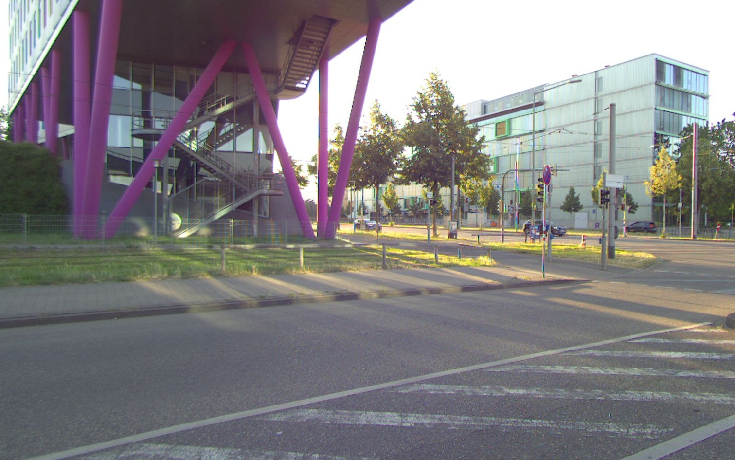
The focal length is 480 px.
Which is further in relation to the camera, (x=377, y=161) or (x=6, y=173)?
(x=377, y=161)

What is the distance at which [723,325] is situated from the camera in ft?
22.3

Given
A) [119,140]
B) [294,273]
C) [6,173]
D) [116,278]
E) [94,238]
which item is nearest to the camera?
[116,278]

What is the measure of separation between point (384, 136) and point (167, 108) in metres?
20.7

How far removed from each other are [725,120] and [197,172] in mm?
67941

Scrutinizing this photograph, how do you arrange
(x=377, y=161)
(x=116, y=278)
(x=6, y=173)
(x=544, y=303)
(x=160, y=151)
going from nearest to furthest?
(x=544, y=303) → (x=116, y=278) → (x=160, y=151) → (x=6, y=173) → (x=377, y=161)

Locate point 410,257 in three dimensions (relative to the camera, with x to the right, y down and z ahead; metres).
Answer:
(1.68, 1.01, 18.20)

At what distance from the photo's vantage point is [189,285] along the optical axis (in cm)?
1054

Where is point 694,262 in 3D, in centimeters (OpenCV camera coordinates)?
(1268, 120, 1759)

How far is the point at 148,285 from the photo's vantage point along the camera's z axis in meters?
10.4

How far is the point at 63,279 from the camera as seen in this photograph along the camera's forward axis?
1096 centimetres

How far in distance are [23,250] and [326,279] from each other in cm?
1427

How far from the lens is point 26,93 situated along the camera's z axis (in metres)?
45.5

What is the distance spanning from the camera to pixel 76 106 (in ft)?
88.1

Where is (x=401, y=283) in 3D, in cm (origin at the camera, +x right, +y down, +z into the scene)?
(82, 122, 1134)

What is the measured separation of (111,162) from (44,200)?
16.2ft

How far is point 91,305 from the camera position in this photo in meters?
8.43

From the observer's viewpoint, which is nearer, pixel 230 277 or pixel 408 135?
pixel 230 277

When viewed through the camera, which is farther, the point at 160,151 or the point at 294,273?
the point at 160,151

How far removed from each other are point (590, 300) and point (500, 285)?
2716mm

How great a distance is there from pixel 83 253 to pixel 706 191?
64.4m

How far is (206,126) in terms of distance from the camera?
3734 centimetres

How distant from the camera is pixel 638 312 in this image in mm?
8023
